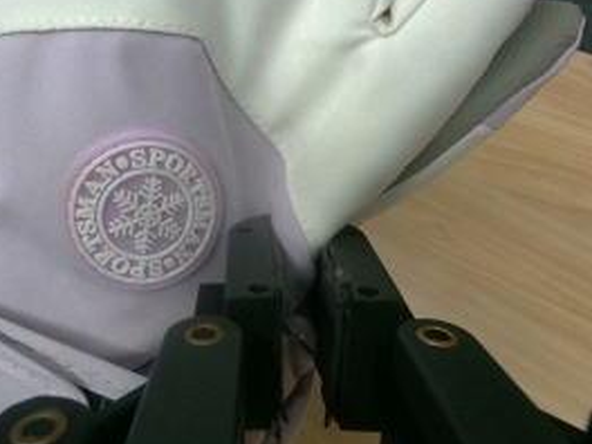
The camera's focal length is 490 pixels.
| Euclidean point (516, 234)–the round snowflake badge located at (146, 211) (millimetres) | 252 |
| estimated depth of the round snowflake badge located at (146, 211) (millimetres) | 87 |
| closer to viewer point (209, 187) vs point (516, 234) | point (209, 187) |
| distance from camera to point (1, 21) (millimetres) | 81 |
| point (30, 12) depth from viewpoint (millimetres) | 82 |
